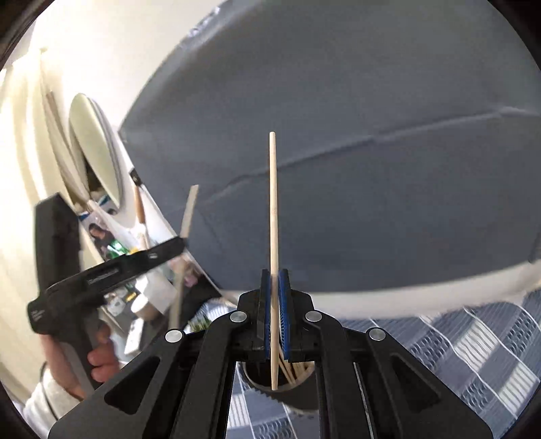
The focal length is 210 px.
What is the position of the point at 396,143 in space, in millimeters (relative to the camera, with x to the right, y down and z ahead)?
(164, -106, 218)

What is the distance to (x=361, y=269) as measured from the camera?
14.42 inches

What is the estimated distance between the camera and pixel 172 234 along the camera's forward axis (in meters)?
0.614

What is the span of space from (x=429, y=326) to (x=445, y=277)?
10.1 cm

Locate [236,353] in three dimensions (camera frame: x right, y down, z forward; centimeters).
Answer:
(-1.2, 4.7, 6.4)

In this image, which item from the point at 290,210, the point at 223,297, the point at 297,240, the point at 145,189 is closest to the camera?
the point at 290,210

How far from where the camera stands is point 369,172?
0.259 m

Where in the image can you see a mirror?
[94, 151]

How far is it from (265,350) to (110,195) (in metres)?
1.299

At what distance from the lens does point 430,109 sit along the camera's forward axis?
0.169 metres

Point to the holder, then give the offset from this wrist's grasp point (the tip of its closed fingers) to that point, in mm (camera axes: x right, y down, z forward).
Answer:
(287, 388), offset (18, 137, 41)

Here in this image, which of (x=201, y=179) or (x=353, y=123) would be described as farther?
(x=201, y=179)

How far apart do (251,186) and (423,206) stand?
288mm

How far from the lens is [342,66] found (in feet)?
0.626

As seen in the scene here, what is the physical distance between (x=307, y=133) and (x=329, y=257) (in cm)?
23.0

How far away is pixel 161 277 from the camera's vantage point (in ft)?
1.960

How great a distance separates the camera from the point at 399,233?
11.34 inches

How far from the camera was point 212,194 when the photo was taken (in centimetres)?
41.8

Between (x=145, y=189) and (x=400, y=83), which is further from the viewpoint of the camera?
(x=145, y=189)
